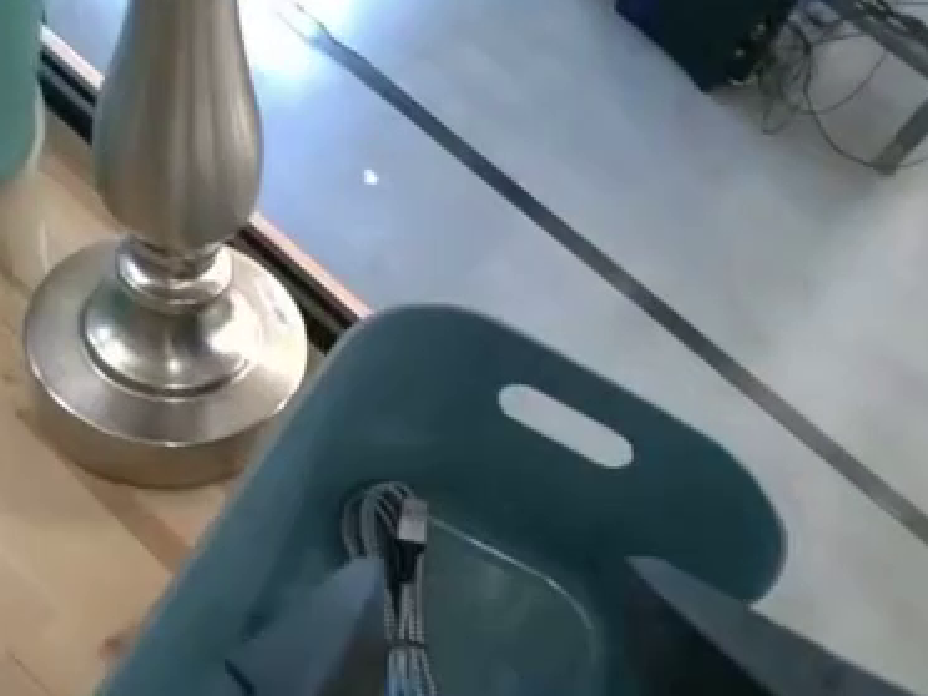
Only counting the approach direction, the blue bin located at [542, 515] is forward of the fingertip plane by 24.7 cm.
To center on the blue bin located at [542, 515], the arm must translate right.
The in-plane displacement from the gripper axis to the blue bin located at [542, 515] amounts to 3.6 cm to the right and 10.6 cm down.
